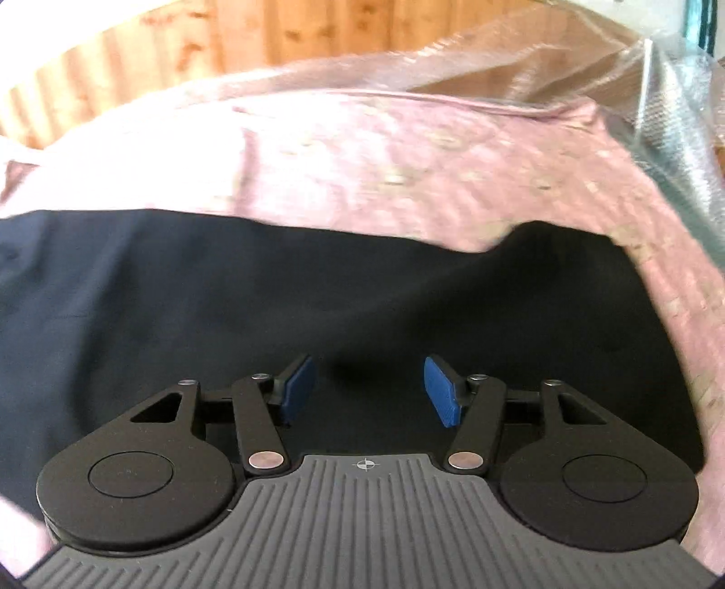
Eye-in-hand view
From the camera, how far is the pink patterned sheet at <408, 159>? 13.1 in
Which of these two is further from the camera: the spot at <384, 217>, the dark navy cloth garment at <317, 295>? the spot at <384, 217>
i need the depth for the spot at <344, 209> 11.2 in
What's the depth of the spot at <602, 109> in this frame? 17.3 in
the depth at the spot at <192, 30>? 13.5 in
